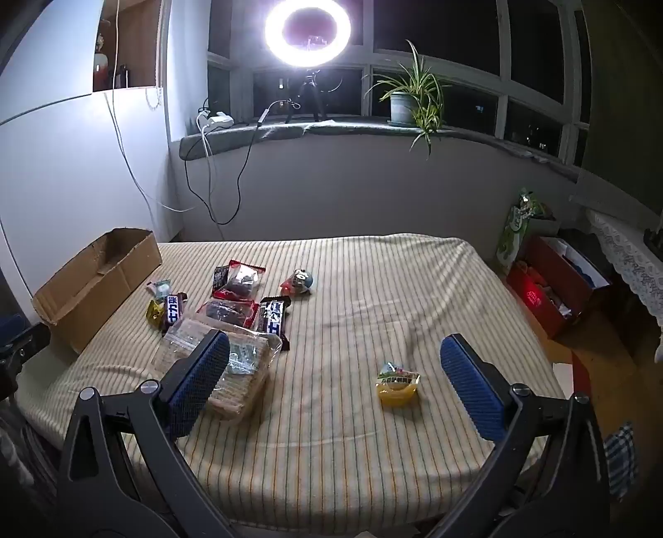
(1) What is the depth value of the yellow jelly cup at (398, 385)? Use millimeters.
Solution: 208 mm
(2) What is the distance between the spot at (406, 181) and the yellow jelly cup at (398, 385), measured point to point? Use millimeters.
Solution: 644 mm
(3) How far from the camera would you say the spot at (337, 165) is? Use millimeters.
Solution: 701 mm
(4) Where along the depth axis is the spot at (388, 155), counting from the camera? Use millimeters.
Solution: 679 mm
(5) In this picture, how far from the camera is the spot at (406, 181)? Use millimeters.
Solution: 720 mm
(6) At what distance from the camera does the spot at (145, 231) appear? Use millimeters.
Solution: 378 mm
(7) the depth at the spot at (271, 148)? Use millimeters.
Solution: 671 mm
